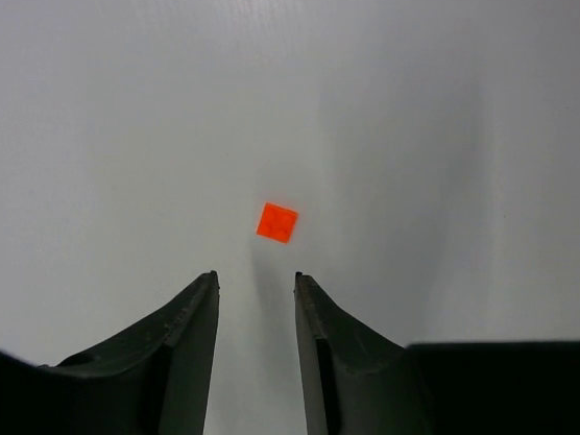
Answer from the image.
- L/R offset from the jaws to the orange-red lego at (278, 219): Right 0.4 inches.
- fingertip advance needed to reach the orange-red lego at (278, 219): 1.9 inches.
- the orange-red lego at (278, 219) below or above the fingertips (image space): Above.
